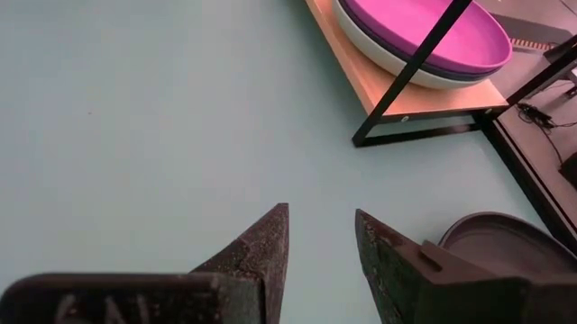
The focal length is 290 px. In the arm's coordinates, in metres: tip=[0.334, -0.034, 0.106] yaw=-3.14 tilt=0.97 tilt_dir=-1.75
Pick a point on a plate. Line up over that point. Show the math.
Plate: at (473, 49)
Going straight down, the gripper lands at: (262, 278)
Error right in the image ≈ 0.201 m
Error up in the image ≈ 0.230 m
Image right, in the arm's axes = (cos(yaw), sin(yaw)) = (cos(-3.14), sin(-3.14)) = (-1.000, -0.002)
Image up, in the arm's axes = (-sin(yaw), cos(yaw)) = (0.002, -1.000)
Move = error right × image right + error up × image up = 0.201 × (-1.000, -0.002) + 0.230 × (0.002, -1.000) = (-0.201, -0.230) m
New position = tip + move = (0.334, -0.034) + (-0.201, -0.230) = (0.133, -0.264) m
Length of the move = √((-0.201)² + (-0.230)²) = 0.305 m
Lined up before moving (within 0.02 m)? 0.305 ≥ 0.02, so no
